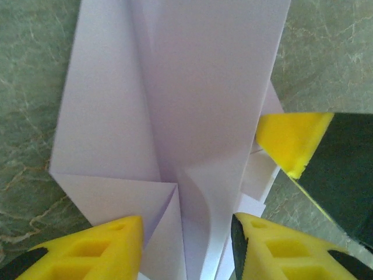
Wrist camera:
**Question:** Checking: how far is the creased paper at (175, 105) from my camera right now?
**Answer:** roughly 4 inches

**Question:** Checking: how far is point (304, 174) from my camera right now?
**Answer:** roughly 4 inches

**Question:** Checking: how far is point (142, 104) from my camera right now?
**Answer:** roughly 4 inches

